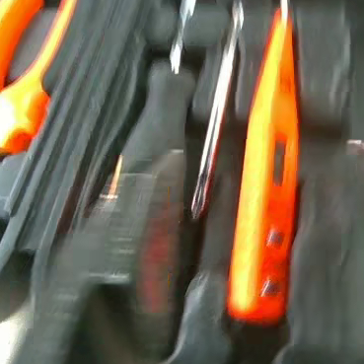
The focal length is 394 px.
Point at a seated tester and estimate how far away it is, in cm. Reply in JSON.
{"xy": [265, 170], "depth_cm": 11.9}
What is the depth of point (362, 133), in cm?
13.9
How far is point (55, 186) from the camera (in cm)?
12.4
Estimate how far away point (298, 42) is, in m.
0.15
